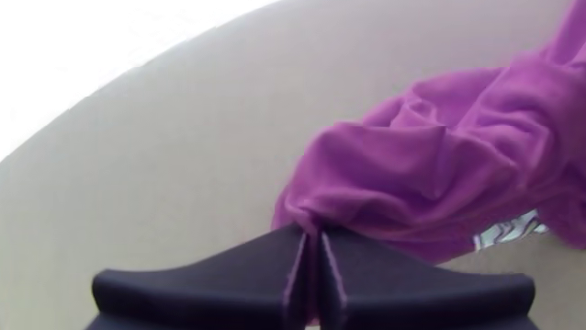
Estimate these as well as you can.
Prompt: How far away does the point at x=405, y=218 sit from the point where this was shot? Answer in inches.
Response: It's roughly 4.1 inches from the lens.

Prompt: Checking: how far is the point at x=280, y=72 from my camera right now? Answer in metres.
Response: Maybe 0.316 metres.

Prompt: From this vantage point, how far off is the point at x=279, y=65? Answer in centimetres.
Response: It's about 32.0 centimetres away.

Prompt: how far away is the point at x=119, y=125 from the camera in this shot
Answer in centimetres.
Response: About 31.1 centimetres from the camera.

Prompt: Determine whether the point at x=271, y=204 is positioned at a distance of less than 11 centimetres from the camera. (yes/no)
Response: No.

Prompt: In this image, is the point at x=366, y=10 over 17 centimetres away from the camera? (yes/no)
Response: Yes.

